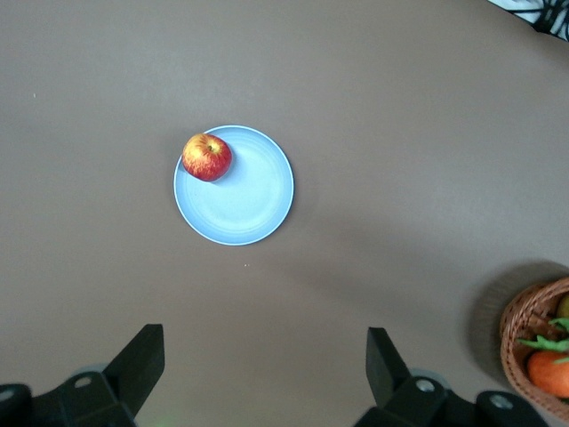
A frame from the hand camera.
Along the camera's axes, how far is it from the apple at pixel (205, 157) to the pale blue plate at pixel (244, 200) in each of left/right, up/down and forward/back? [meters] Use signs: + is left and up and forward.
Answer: -0.051, -0.063, +0.074
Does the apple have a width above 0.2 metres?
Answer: No.
